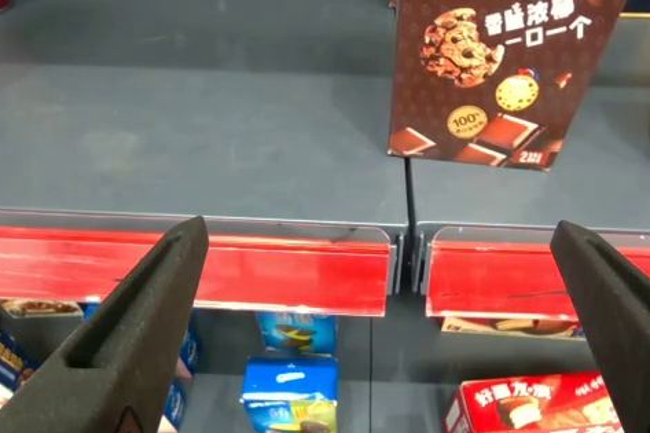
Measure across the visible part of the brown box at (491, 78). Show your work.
Actual size: about 8.7 cm
Opposite edges: (394, 72), (587, 85)
Size in pixels = sqrt((587 - 394)^2 + (85 - 72)^2) = 193 px
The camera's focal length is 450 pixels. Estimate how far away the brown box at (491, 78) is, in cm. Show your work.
Distance from the camera = focal length * actual size / size in pixels = 450 * 8.7 / 193 = 20.3 cm
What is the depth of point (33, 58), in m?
0.324
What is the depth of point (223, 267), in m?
0.224
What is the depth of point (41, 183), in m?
0.238
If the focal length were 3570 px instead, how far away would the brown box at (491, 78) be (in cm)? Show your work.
Distance from the camera = focal length * actual size / size in pixels = 3570 * 8.7 / 193 = 160.9 cm
